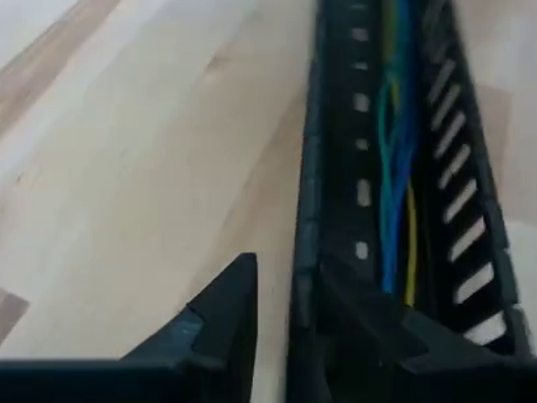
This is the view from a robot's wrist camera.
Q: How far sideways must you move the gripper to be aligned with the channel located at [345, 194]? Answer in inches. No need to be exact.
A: Probably 1 inch to the right.
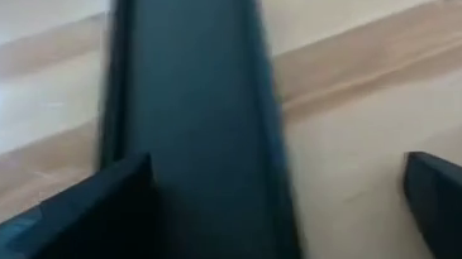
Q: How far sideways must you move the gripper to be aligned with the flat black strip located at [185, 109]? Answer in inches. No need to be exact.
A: Probably 1 inch to the left.
